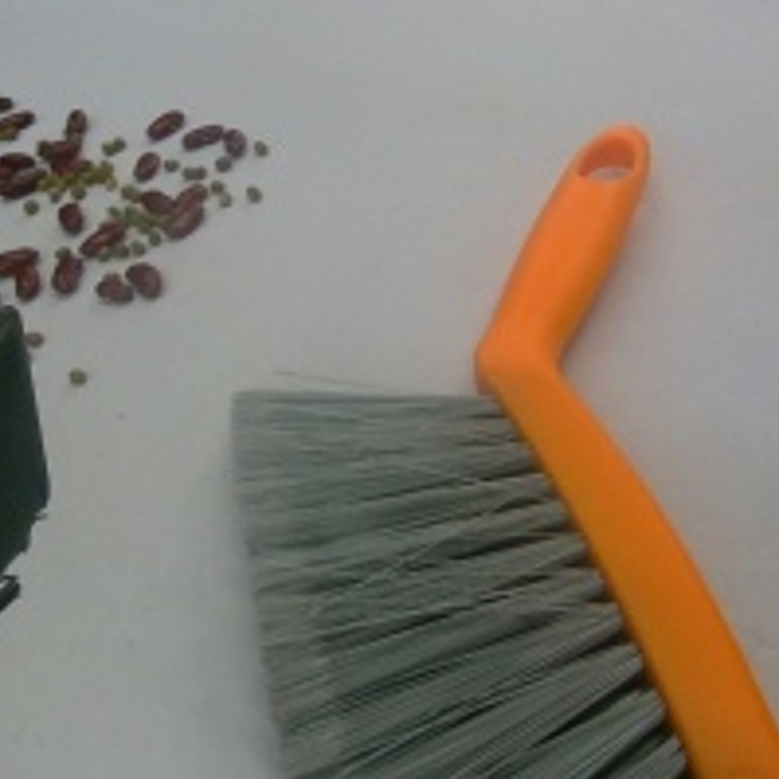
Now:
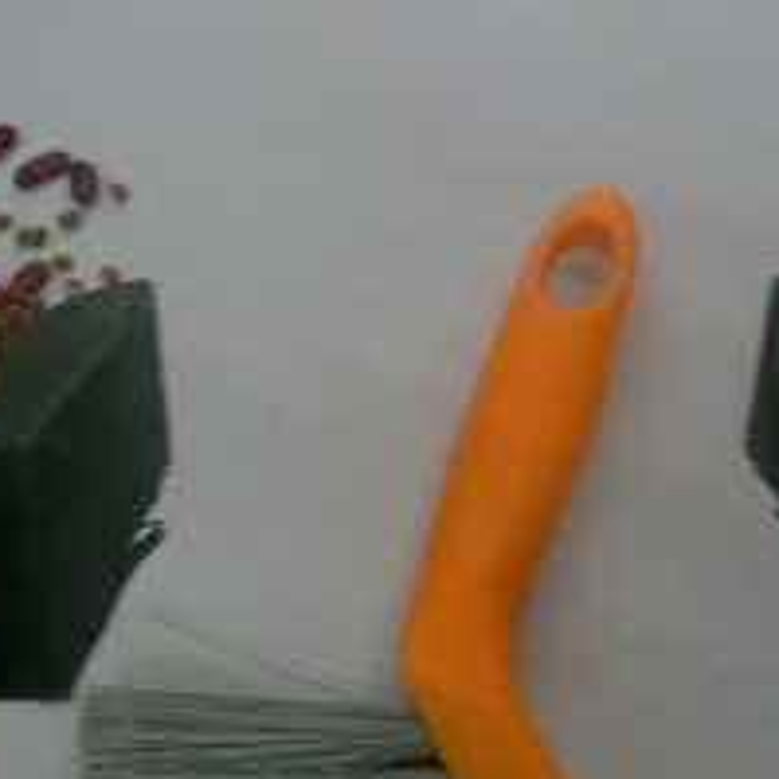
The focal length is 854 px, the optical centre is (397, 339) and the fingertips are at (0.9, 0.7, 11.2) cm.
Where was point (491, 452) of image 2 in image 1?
[544, 253]
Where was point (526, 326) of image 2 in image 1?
[572, 190]
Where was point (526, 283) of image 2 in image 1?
[570, 172]
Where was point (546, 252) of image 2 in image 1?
[584, 156]
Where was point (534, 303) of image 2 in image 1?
[577, 179]
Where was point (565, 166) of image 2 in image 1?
[594, 123]
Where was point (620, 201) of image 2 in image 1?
[638, 130]
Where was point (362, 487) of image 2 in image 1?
[441, 304]
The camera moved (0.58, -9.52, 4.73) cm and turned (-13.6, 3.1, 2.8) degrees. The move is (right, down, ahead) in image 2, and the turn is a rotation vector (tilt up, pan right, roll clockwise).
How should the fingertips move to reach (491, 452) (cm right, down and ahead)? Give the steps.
In image 1: (544, 253)
Lens distortion: small
With the camera's turn undone = (544, 253) rotated by (13.6, -3.1, -2.8) degrees = (494, 34)
Disparity in y = 34 − 452 = -418 px
Pixels from centre = 34 − 339 = -305 px
Depth = (focal length × move down − pixels from centre × move ahead) ÷ disparity = (854 × (-9.52) − (-305) × 4.73) ÷ (-418) = (-8130.08 − (-1442.65)) ÷ (-418) = -6687.43 ÷ (-418) = 16.0 cm
Right of the camera = (x − centre x) × depth ÷ focal length = (491 − 397) × 16.0 ÷ 854 = 1.8 cm
Down from the camera = (y − centre y) × depth ÷ focal length = (452 − 339) × 16.0 ÷ 854 = 2.1 cm
Offset = (right, down, depth) − fingertips = (1.8, 2.1, 16.0) − (0.9, 0.7, 11.2) = (0.9, 1.4, 4.8) cm
Between the fingers? no
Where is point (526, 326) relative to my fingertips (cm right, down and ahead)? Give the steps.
In image 1: (572, 190)
Lens distortion: small
With the camera's turn undone = (572, 190) rotated by (13.6, -3.1, -2.8) degrees = (522, -38)
Disparity in y = -38 − 326 = -364 px
Pixels from centre = -38 − 339 = -377 px
Depth = (focal length × move down − pixels from centre × move ahead) ÷ disparity = (854 × (-9.52) − (-377) × 4.73) ÷ (-364) = (-8130.08 − (-1783.21)) ÷ (-364) = -6346.87 ÷ (-364) = 17.4 cm
Right of the camera = (x − centre x) × depth ÷ focal length = (526 − 397) × 17.4 ÷ 854 = 2.6 cm
Down from the camera = (y − centre y) × depth ÷ focal length = (326 − 339) × 17.4 ÷ 854 = -0.3 cm
Offset = (right, down, depth) − fingertips = (2.6, -0.3, 17.4) − (0.9, 0.7, 11.2) = (1.7, -1.0, 6.2) cm
Between the fingers? no
